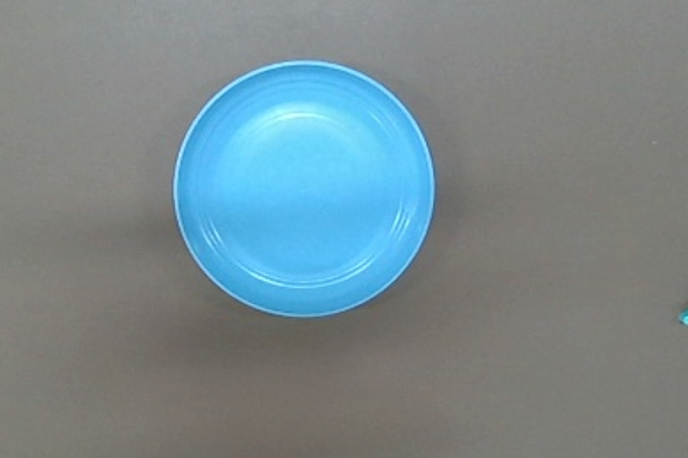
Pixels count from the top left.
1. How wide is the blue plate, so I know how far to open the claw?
0.197m
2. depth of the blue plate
0.537m
